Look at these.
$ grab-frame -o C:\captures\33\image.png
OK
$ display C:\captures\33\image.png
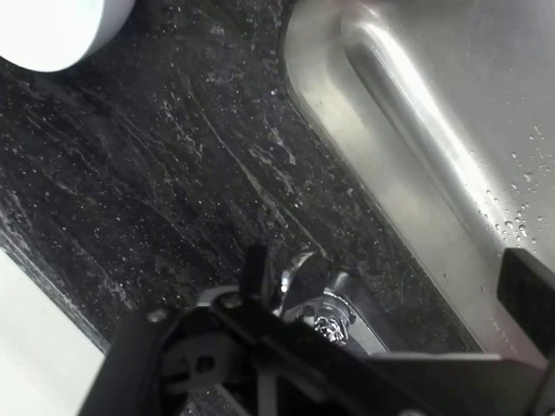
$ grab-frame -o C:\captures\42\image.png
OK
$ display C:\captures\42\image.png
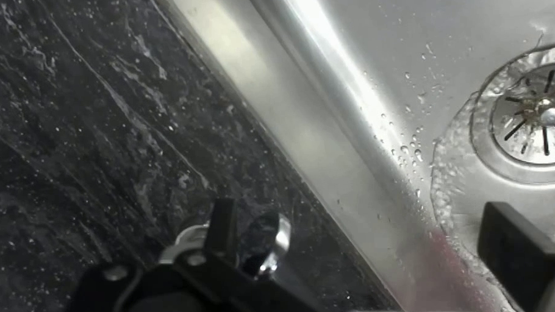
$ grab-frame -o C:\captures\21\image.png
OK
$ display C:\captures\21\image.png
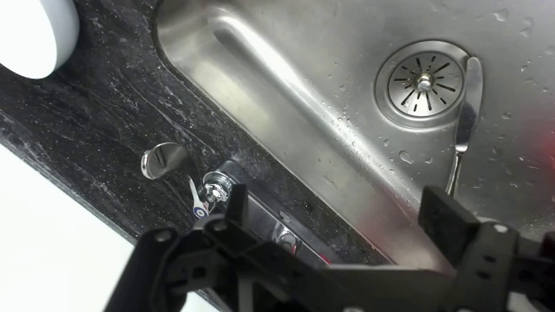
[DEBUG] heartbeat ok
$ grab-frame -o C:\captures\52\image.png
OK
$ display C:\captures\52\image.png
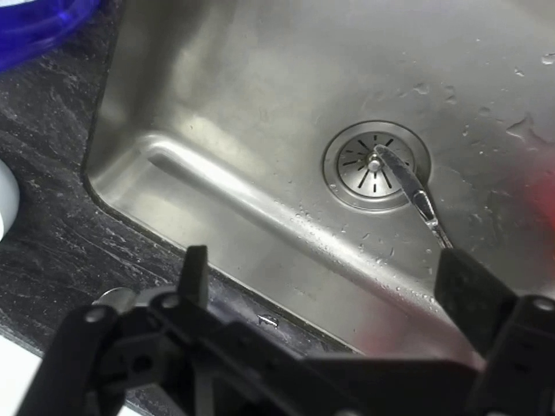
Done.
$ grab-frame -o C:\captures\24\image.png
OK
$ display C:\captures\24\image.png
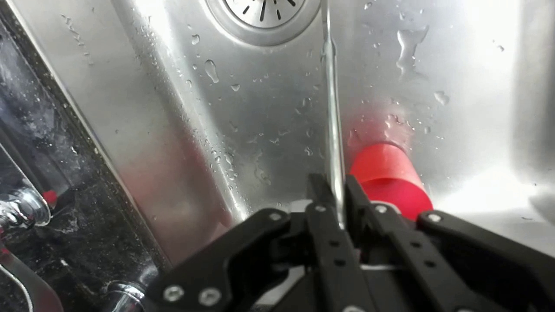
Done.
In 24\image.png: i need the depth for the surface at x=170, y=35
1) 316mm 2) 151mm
1)
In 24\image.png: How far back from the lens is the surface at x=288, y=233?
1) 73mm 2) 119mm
2)
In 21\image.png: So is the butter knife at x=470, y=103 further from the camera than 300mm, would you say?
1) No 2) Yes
2)
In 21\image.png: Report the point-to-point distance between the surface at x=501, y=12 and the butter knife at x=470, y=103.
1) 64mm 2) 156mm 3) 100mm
3)
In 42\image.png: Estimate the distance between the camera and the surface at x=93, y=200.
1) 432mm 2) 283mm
2)
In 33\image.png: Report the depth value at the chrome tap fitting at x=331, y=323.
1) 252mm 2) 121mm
1)
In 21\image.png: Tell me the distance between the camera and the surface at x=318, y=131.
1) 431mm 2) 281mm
1)
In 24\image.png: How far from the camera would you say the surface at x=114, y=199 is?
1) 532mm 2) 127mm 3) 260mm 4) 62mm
3)
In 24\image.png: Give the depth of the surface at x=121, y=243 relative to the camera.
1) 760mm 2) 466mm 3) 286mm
3)
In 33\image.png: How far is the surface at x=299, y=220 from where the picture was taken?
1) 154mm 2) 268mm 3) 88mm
2)
